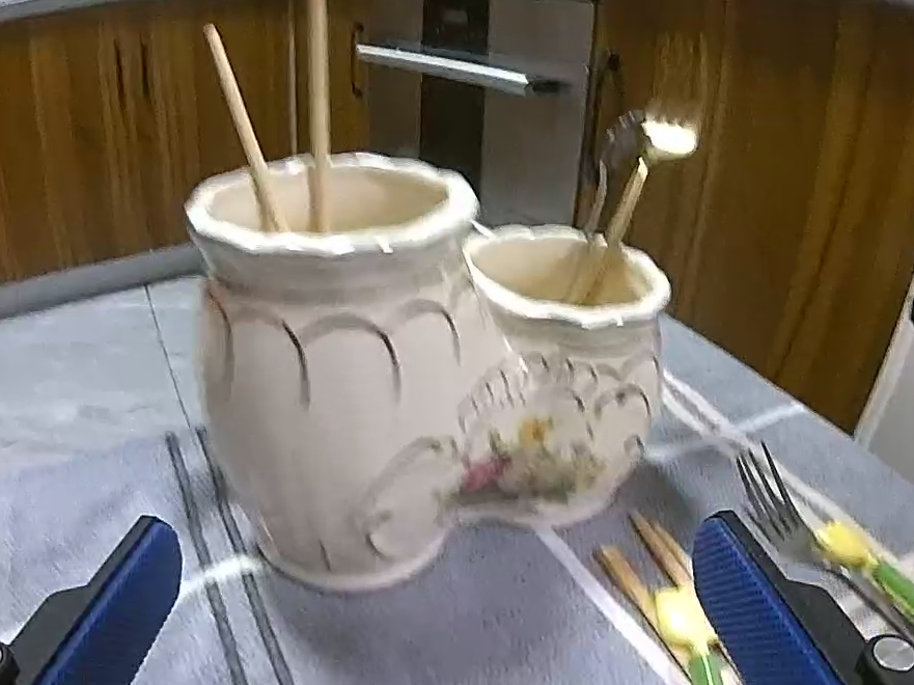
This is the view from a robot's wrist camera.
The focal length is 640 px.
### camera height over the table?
18.7 cm

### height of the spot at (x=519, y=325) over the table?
8.9 cm

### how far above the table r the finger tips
8.9 cm

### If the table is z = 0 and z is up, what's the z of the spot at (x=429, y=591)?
0.0 cm

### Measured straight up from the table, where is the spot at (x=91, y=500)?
0.0 cm

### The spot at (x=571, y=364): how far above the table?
7.9 cm

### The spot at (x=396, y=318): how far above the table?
10.8 cm

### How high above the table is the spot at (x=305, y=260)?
12.6 cm

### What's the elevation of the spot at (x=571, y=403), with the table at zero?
6.6 cm

